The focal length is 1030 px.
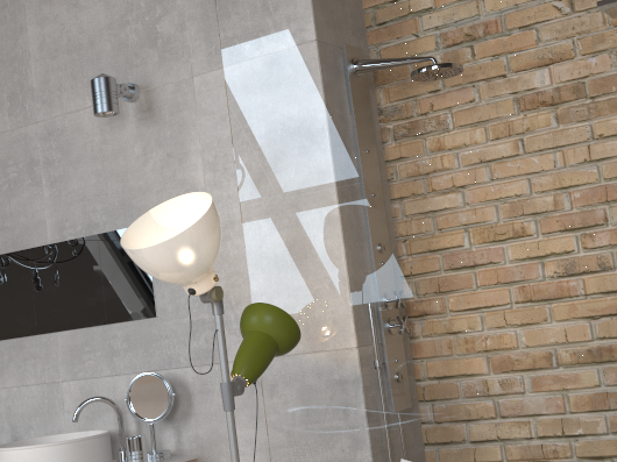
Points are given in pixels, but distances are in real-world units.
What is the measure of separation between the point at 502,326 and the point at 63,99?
2.45 metres

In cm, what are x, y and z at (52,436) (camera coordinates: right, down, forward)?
(-105, 85, 428)

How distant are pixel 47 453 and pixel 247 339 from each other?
4.55 feet

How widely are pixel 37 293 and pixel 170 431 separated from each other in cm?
90

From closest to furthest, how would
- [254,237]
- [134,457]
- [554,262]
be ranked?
[554,262]
[254,237]
[134,457]

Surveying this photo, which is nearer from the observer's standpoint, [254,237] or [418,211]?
[418,211]

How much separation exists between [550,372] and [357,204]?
0.71m

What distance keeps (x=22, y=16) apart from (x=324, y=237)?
7.40 feet

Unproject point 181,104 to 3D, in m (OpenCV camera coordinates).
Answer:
(-0.51, -0.51, 4.10)

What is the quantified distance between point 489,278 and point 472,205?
0.66ft

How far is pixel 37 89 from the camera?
4.51 meters

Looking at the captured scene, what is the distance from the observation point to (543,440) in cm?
267

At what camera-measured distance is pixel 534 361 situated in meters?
2.68

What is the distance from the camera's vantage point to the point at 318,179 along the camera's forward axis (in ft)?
9.94

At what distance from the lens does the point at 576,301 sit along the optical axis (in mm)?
2630

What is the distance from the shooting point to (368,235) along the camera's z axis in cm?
294

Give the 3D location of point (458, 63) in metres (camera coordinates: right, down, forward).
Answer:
(0.41, -0.46, 2.81)

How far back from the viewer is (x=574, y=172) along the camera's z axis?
2.64m

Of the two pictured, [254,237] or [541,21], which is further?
[254,237]

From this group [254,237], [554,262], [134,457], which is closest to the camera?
[554,262]

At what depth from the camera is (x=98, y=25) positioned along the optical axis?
4.33m

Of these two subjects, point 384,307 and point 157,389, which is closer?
point 384,307

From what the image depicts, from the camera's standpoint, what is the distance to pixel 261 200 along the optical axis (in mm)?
3130
